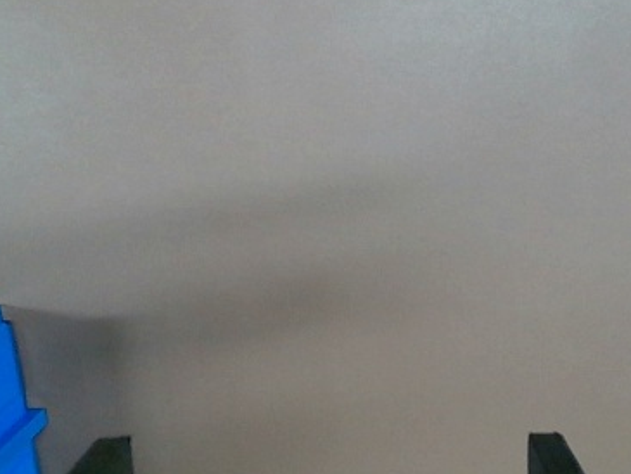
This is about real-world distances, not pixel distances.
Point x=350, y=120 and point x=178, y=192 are 18.1 centimetres apart.
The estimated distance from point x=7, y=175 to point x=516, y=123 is 49.5 centimetres.
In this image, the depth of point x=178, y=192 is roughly 66.3 centimetres.
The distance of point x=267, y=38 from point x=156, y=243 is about 22.7 centimetres.
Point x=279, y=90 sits 62.6 centimetres from the camera.
